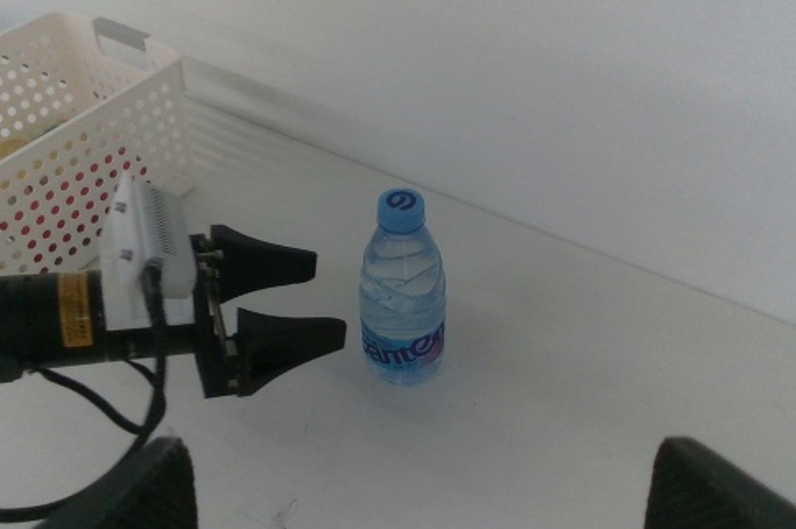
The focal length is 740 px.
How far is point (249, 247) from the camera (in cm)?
50.1
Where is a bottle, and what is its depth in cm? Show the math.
Position in the image: (403, 288)
Edge pixels: (359, 285), (444, 285)
Size in pixels = 444 - 359 = 85 px
Real size ≈ 6.1 cm
Depth = focal length * real size / size in pixels = 740 * 6.1 / 85 = 53.1 cm
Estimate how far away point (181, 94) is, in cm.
68.1
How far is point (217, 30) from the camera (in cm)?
80.4
